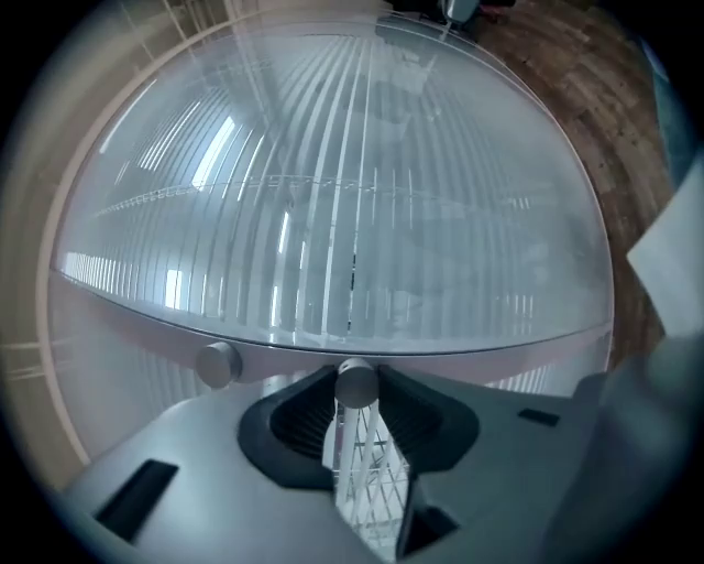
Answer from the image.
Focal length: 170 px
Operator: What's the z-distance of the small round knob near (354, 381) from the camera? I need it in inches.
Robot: roughly 4.1 inches
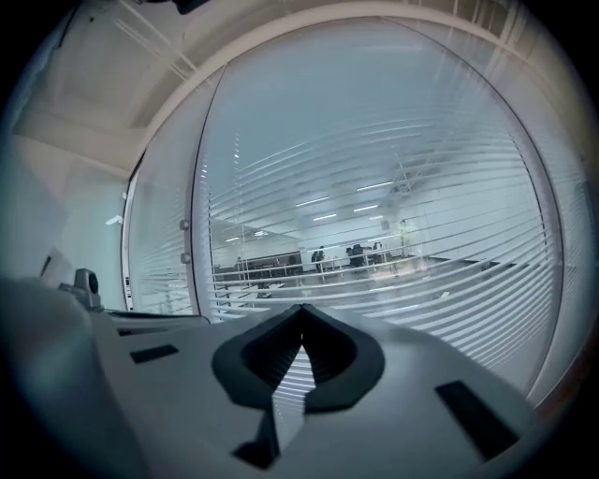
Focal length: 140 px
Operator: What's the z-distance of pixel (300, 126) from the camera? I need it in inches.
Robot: roughly 10.9 inches
